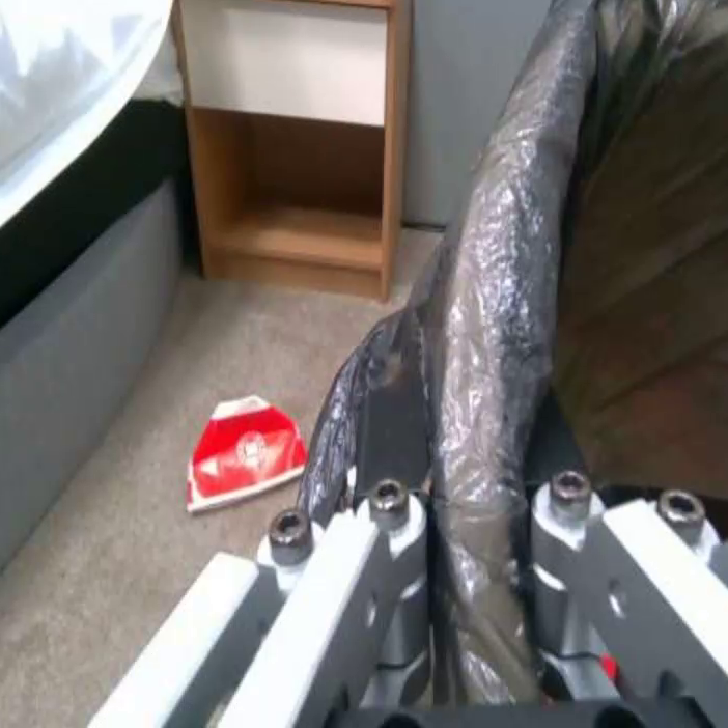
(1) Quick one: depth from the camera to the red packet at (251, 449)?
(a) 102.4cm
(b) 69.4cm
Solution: (b) 69.4cm
